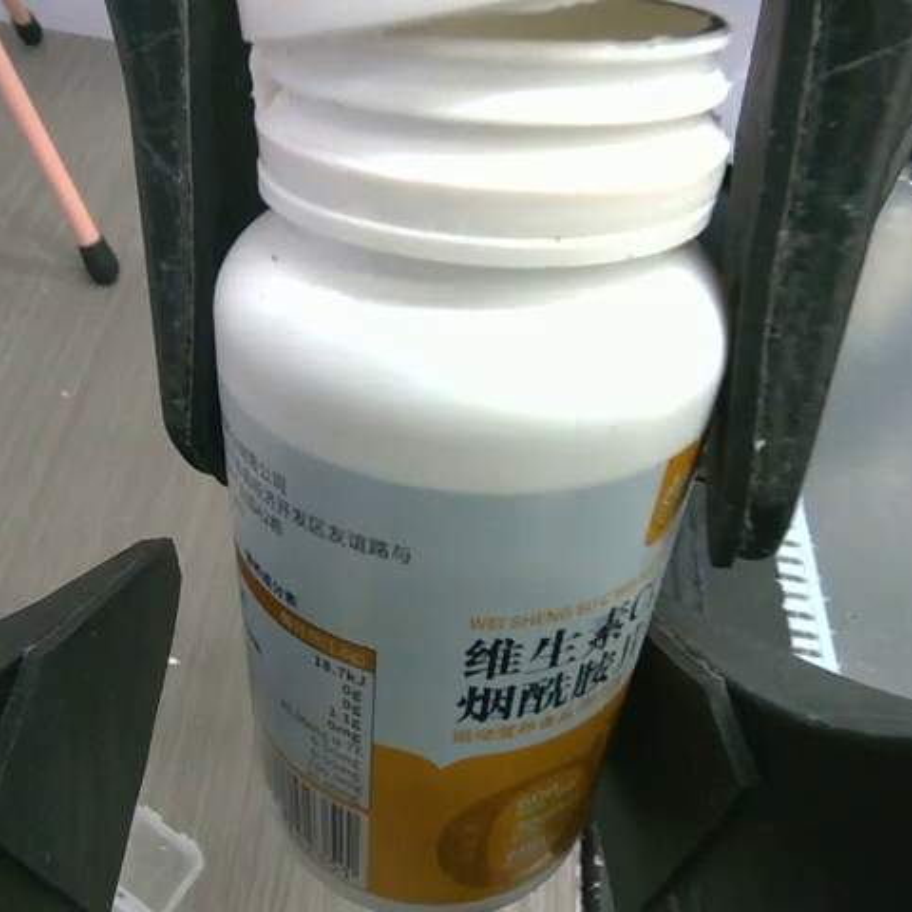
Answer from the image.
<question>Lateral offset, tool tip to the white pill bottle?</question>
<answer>right by 1.0 centimetres</answer>
